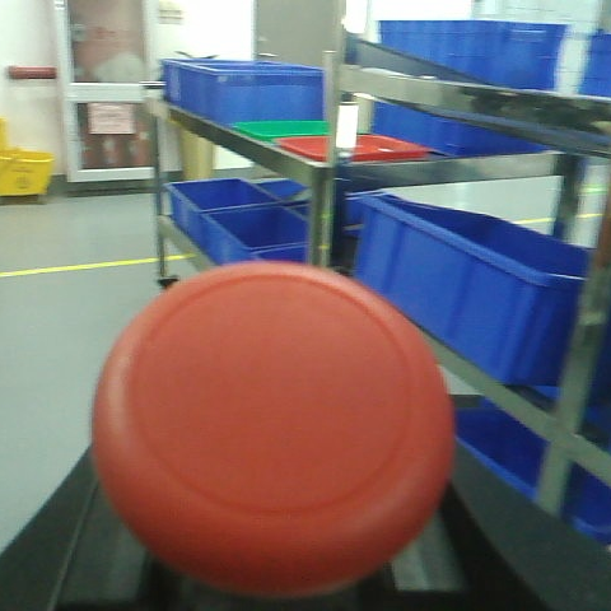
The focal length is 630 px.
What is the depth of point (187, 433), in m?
0.07
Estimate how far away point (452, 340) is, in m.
0.99
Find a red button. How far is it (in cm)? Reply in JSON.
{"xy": [274, 427], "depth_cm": 7.3}
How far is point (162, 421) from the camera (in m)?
0.07
